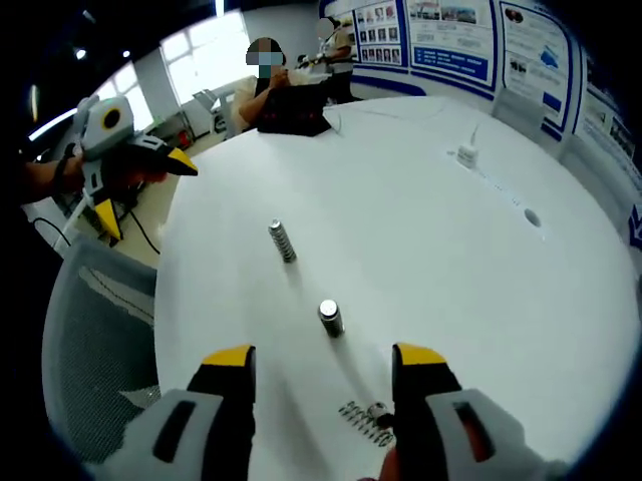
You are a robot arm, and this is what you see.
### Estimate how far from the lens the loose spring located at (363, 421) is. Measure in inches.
Around 5 inches.

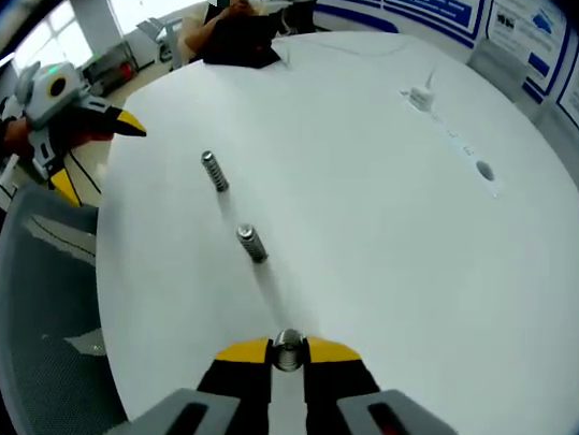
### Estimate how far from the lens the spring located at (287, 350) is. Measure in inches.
Around 4 inches.

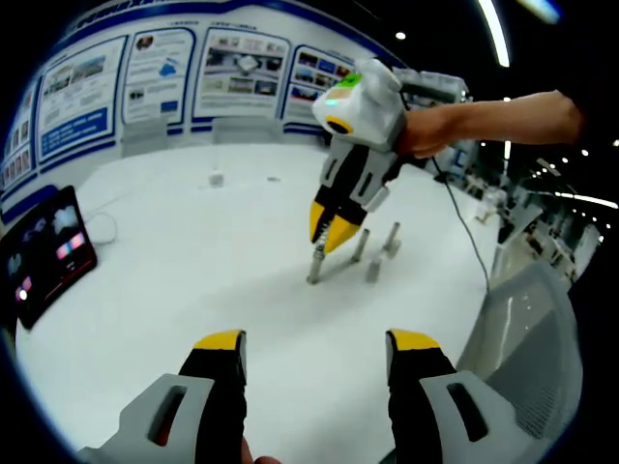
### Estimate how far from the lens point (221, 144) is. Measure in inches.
Around 37 inches.

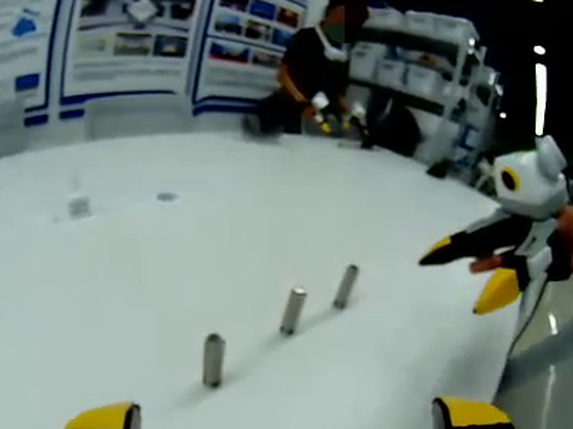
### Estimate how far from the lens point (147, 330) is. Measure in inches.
Around 10 inches.

